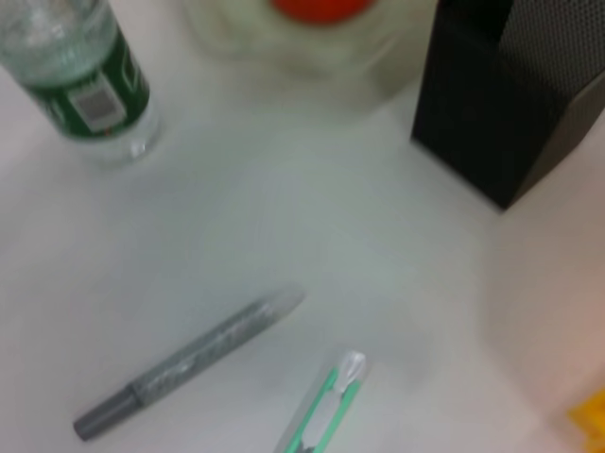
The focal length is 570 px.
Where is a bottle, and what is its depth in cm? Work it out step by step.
Position in the image: (85, 75)
Edges: (32, 97), (130, 50)
Size in pixels = √((130 - 32)² + (97 - 50)²) = 109 px
Real size ≈ 5.3 cm
Distance = focal length · real size / size in pixels = 570 · 5.3 / 109 = 27.7 cm
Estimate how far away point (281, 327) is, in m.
0.30
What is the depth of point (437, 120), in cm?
31.1
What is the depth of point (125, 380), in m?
0.29
